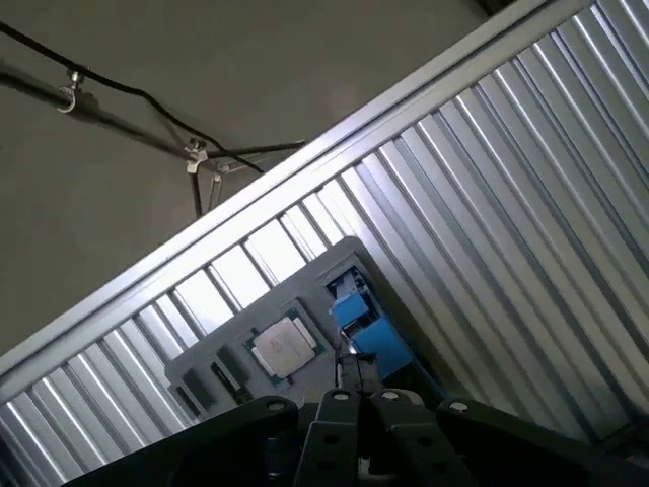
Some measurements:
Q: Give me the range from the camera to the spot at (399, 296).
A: ~13.6 inches
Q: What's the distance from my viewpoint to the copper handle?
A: I can't find the copper handle in this picture.
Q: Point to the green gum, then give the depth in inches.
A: I'd need a view that shows the green gum, and this one doesn't.
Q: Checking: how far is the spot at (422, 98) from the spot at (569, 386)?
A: ~11.2 inches
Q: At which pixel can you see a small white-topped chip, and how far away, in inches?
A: (282, 346), 12.9 inches
